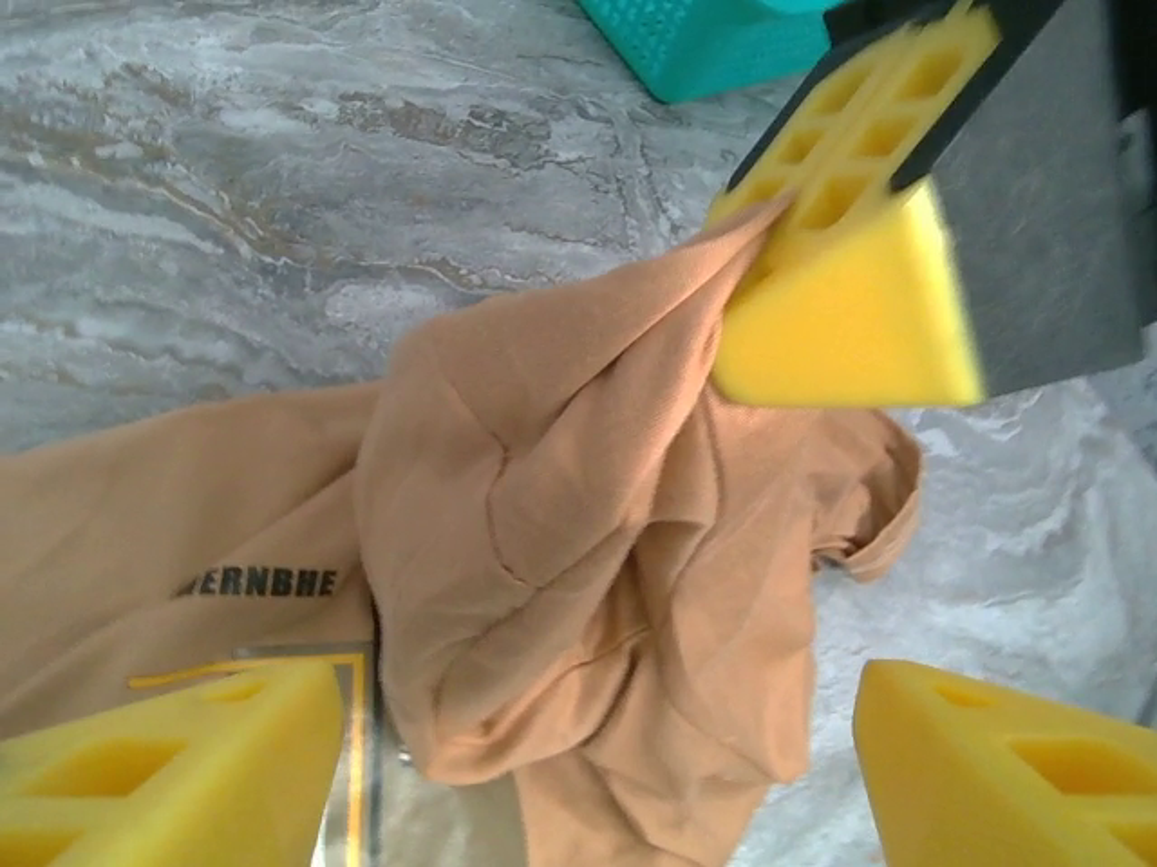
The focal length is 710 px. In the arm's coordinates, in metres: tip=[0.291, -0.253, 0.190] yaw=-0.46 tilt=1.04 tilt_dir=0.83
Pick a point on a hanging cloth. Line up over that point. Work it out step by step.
Hanging cloth: at (579, 542)
Where the gripper would land: (431, 762)
Gap right in the picture ≈ 0.002 m
Gap up in the picture ≈ 0.027 m
Picture right, in the arm's axes = (cos(yaw), sin(yaw)) = (cos(-0.46), sin(-0.46)) = (0.896, -0.444)
Picture up, in the arm's axes = (-sin(yaw), cos(yaw)) = (0.444, 0.896)
Move = gap right * picture right + gap up * picture up = 0.002 * (0.896, -0.444) + 0.027 * (0.444, 0.896) = (0.014, 0.023) m
Goal = tip + move = (0.291, -0.253) + (0.014, 0.023) = (0.305, -0.230) m
Length of the move = sqrt(0.014^2 + 0.023^2) = 0.027 m
Lined up to begin with (within 0.02 m)? 0.027 >= 0.02, so no
